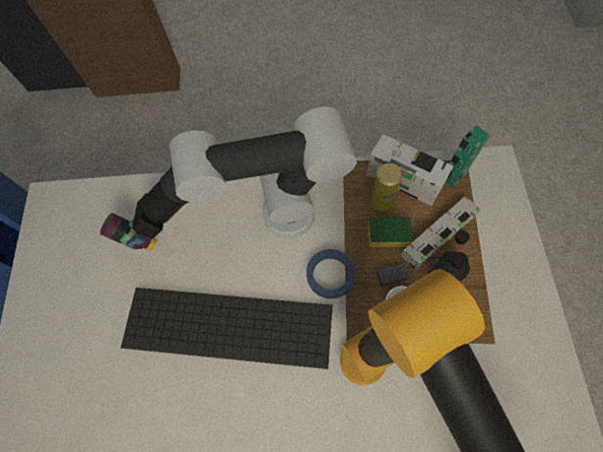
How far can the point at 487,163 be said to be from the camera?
1.039 meters

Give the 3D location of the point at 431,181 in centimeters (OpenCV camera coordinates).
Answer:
(27.8, -9.5, 91.9)

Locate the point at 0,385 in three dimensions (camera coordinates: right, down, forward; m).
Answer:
(-0.623, 0.330, 0.878)

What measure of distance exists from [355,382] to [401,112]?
5.057 feet

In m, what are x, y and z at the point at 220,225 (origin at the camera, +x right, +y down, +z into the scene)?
(-0.191, -0.002, 1.002)

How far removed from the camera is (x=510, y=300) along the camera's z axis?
0.908 metres

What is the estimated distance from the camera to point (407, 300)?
1.219 ft

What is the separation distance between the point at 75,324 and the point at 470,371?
84.7 cm

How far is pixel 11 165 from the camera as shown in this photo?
202.4cm

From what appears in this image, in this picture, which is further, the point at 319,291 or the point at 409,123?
the point at 409,123

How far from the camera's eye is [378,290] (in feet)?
3.038

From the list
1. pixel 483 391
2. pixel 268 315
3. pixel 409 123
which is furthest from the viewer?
pixel 409 123

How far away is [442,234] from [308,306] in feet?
1.077

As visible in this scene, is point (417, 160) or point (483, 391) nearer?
point (483, 391)

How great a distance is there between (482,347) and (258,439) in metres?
0.482

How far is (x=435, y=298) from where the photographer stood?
36.6 centimetres

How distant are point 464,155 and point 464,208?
0.398 ft

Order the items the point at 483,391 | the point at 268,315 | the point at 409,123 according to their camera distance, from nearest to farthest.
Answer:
the point at 483,391, the point at 268,315, the point at 409,123

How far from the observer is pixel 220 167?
760 millimetres

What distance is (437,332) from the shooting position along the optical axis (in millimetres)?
357

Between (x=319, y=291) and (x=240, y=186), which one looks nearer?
(x=319, y=291)

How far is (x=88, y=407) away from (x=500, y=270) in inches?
35.65

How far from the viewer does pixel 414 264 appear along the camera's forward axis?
0.924 meters
